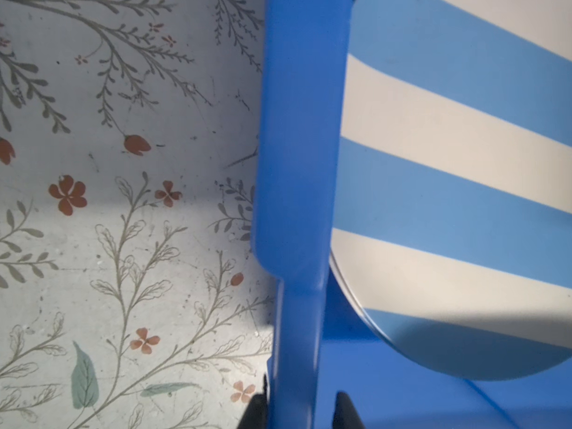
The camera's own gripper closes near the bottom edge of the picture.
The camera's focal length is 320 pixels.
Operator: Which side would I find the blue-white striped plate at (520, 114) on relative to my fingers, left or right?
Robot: Right.
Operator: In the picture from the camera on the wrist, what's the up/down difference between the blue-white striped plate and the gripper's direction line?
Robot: 2.7 in up.
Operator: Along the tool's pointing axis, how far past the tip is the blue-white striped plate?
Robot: About 3.6 in.
